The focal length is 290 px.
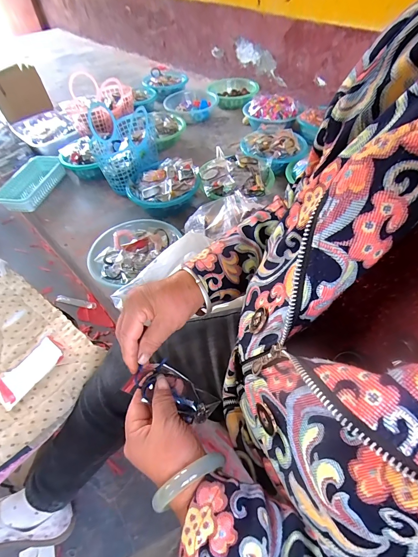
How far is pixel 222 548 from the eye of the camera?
0.214 meters

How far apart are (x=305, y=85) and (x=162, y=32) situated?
1.091m

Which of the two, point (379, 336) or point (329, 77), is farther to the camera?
point (329, 77)

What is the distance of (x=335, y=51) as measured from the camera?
1130 mm

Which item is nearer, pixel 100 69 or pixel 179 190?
pixel 179 190

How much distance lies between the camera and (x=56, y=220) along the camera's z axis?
982 millimetres

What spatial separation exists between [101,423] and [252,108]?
1256 mm

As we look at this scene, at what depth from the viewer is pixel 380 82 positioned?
0.190 m

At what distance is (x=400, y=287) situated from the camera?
16.3cm

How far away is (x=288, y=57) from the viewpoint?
1310mm

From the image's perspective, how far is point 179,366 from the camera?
0.453 meters

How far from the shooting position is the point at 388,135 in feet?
0.468

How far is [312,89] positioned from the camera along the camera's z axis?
4.283 ft

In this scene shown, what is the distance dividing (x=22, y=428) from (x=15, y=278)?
1.073 ft

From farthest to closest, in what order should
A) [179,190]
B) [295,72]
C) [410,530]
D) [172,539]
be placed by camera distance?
1. [295,72]
2. [179,190]
3. [172,539]
4. [410,530]

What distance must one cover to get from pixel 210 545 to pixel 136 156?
100.1 cm

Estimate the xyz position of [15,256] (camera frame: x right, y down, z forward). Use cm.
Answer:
(-74.0, -8.1, 115.5)

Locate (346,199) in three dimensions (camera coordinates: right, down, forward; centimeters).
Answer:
(7.2, -4.1, 15.3)

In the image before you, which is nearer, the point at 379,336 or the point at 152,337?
the point at 379,336

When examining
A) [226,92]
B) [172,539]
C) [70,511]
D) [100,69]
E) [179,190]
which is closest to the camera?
[172,539]

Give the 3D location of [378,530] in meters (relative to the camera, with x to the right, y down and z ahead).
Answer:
(0.089, 0.133, 0.147)

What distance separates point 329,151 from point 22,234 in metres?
1.330

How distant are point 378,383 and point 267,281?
14.9cm
